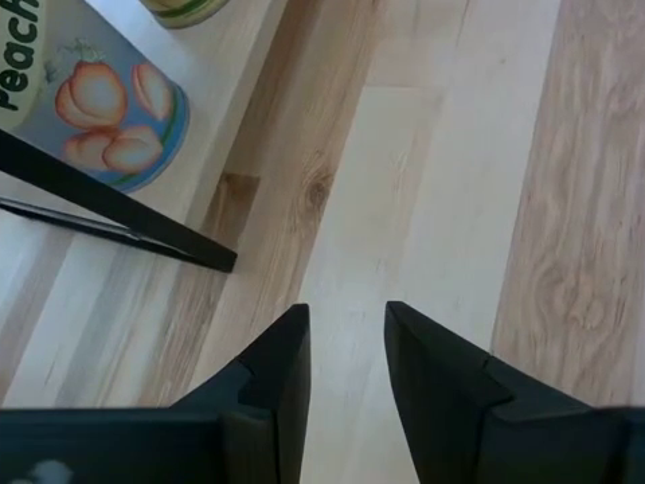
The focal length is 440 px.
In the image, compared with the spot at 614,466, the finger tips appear higher.
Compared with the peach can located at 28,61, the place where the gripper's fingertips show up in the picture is lower.
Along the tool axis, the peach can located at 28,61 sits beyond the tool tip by 62 mm.
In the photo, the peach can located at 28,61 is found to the left of the gripper.
